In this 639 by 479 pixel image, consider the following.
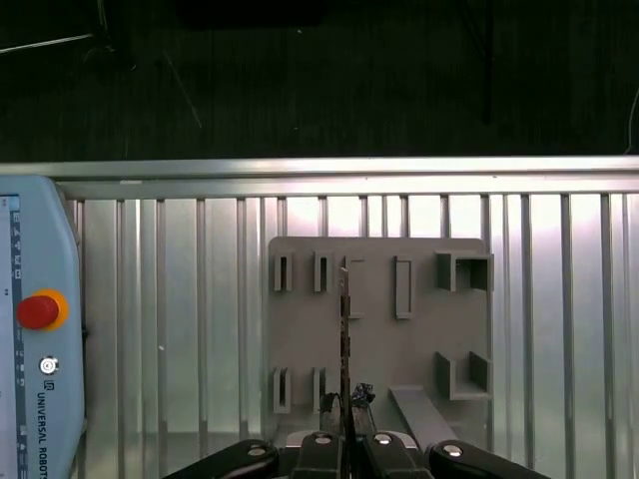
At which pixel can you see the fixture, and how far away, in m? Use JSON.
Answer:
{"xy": [379, 300], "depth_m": 0.374}

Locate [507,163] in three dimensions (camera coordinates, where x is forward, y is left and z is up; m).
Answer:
(0.381, -0.183, 0.079)

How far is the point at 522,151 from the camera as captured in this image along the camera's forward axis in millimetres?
1164

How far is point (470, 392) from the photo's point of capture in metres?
0.338

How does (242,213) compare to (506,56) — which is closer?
(242,213)

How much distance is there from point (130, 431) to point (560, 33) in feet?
4.796

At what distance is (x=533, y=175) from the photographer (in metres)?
0.382

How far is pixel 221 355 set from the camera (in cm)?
38.0

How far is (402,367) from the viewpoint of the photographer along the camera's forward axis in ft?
1.225

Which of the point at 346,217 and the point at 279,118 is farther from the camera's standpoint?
the point at 279,118

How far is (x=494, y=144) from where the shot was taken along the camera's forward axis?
45.83 inches

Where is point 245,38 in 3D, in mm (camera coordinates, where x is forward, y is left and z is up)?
(1168, 217, 614)

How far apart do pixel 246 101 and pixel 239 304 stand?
931 millimetres

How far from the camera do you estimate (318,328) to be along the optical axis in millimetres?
374

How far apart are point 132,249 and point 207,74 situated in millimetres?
950

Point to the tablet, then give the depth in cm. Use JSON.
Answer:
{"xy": [35, 330], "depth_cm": 34.7}

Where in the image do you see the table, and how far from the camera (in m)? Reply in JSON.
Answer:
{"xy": [161, 300], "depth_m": 0.380}

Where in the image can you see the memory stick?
(344, 319)

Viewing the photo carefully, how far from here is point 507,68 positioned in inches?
46.13

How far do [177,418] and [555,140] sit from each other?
124.7 centimetres
